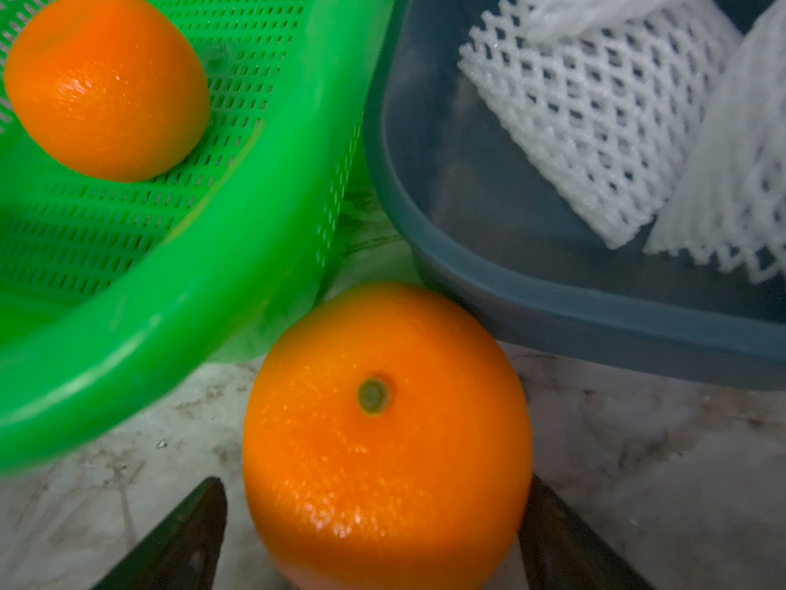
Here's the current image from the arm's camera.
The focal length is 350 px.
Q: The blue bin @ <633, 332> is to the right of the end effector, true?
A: Yep
